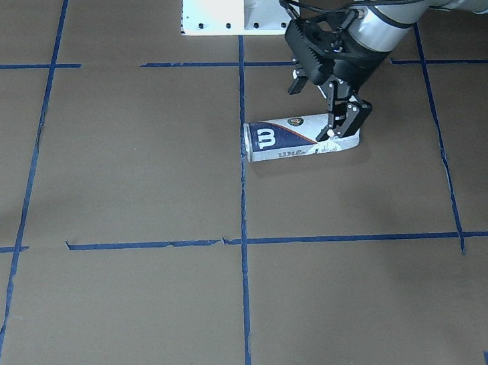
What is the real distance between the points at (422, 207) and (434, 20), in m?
0.472
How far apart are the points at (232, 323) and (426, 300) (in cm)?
33.8
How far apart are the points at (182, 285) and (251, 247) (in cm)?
13.7
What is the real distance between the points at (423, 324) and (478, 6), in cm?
50.9
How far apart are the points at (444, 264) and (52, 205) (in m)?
0.722
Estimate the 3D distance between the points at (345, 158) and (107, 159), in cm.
46.4
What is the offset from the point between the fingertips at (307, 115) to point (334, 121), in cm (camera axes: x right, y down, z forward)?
3.4, 1.9, -6.2
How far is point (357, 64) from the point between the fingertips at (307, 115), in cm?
14.8
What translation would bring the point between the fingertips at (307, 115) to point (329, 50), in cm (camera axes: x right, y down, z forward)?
1.3, -4.7, -17.7
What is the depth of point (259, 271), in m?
0.811
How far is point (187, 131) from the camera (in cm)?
91.7
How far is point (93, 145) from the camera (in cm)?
89.6
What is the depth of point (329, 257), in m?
0.827
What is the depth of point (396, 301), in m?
0.803
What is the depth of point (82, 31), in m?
1.013
